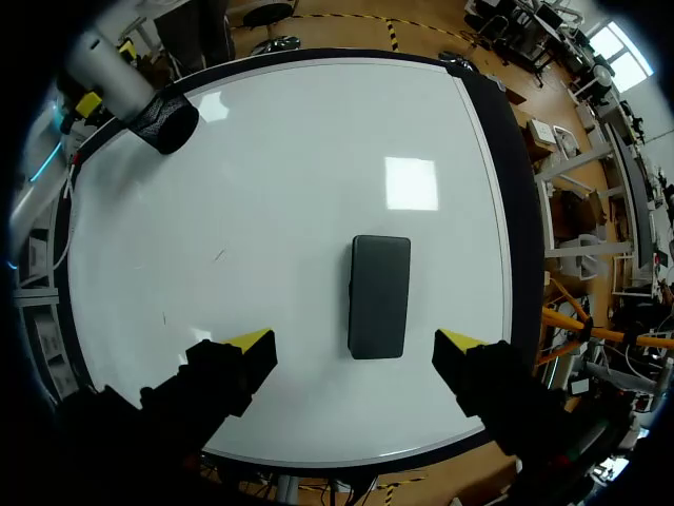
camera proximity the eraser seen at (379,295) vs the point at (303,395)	the eraser seen at (379,295)
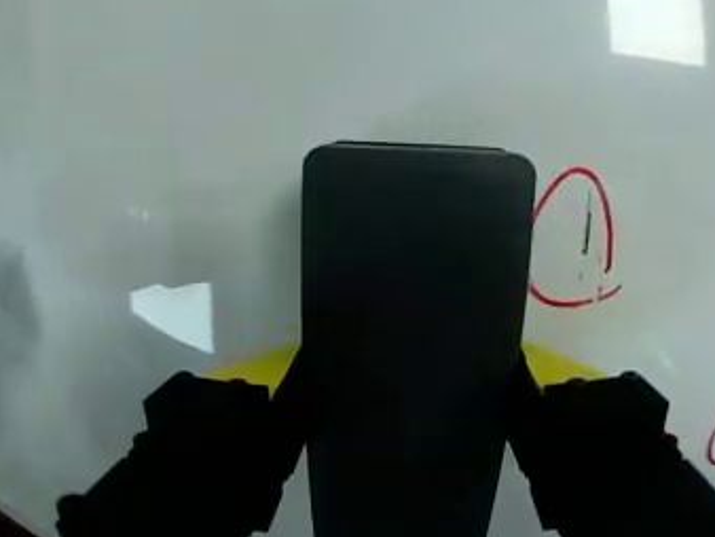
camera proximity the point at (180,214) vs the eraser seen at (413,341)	the eraser seen at (413,341)
